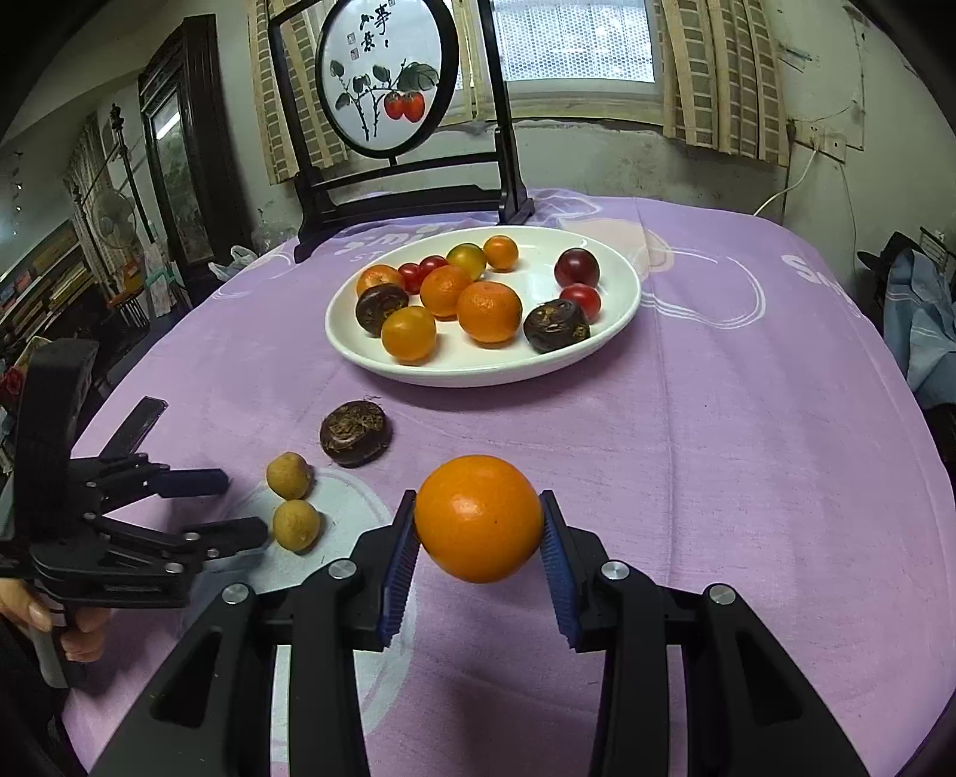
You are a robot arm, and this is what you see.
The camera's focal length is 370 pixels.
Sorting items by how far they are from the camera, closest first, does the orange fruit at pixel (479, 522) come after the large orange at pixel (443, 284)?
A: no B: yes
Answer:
A
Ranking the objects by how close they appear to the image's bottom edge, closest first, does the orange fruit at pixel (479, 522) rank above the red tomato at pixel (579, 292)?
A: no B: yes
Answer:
B
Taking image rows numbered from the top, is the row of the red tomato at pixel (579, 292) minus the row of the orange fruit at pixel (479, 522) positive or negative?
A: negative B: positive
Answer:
A
